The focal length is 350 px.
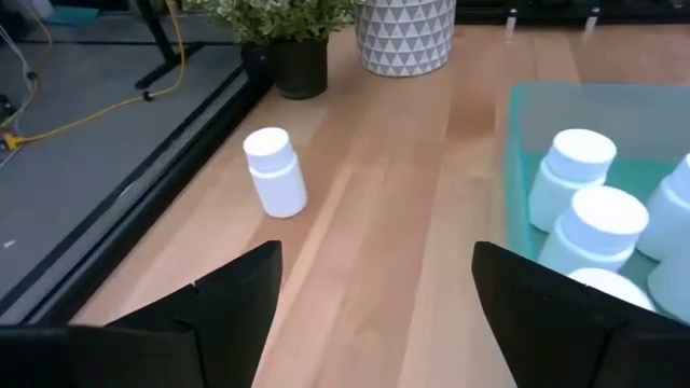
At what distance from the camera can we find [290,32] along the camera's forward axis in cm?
34.5

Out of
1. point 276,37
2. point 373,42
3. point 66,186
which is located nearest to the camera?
point 276,37

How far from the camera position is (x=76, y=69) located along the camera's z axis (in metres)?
3.03

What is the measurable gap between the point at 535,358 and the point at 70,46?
464.9 centimetres

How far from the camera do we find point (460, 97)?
41.7 centimetres

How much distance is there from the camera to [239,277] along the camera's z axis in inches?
3.05

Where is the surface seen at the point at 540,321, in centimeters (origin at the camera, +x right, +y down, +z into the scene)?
(4.5, 2.9, 8.1)

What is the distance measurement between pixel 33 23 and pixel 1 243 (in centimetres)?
344.1

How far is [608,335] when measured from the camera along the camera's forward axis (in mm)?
63

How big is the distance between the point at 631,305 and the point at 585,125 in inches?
11.65

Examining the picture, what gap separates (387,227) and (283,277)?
93 millimetres

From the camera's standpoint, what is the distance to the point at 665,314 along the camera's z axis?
0.22 metres

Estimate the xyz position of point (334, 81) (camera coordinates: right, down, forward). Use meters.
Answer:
(-0.018, -0.159, 0.476)

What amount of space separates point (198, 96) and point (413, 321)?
8.520ft

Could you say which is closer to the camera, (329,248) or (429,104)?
(329,248)

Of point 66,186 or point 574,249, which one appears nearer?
point 574,249

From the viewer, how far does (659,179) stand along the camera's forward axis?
0.29 meters

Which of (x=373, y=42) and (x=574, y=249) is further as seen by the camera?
(x=373, y=42)

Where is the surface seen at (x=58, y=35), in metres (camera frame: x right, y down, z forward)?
(-3.144, -1.767, 3.751)

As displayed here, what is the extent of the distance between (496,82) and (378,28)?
0.16 m

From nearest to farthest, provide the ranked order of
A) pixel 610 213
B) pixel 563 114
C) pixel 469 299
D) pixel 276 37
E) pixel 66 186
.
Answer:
1. pixel 610 213
2. pixel 469 299
3. pixel 563 114
4. pixel 276 37
5. pixel 66 186

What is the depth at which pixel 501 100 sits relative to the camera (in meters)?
0.40

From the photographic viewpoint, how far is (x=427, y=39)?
16.93 inches
